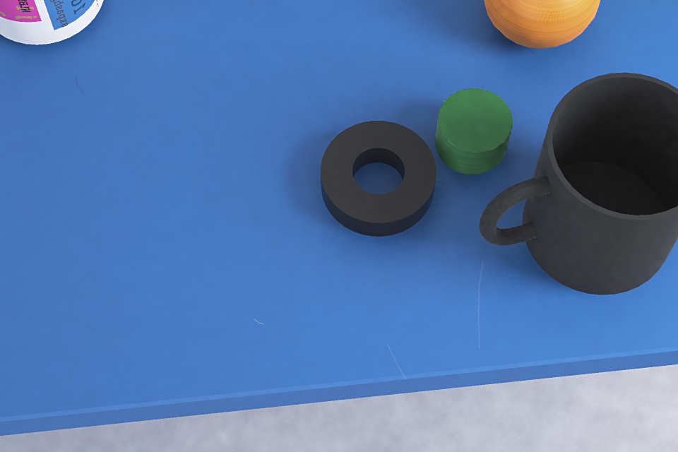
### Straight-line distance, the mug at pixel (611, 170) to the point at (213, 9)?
Approximately 0.281 m

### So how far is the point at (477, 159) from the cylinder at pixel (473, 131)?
Approximately 0.017 m

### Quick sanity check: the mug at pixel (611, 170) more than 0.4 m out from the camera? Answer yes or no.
Yes

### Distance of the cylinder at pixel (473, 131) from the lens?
Approximately 0.783 m

